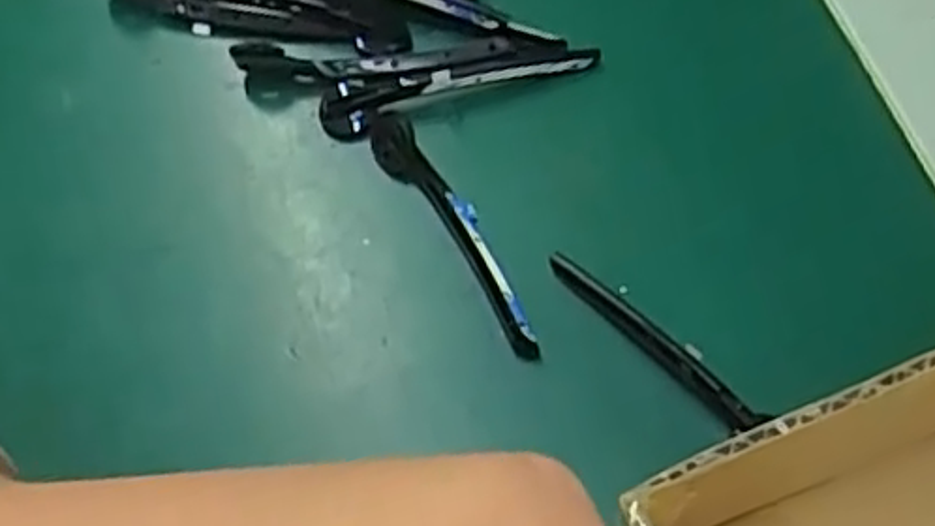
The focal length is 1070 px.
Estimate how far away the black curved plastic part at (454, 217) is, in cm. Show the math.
Edges: (376, 118), (541, 352)
True size ≈ 7.0 cm
Size in pixels = √((541 - 376)² + (352 - 118)²) = 286 px
Depth = focal length · true size / size in pixels = 1070 · 7.0 / 286 = 26.2 cm
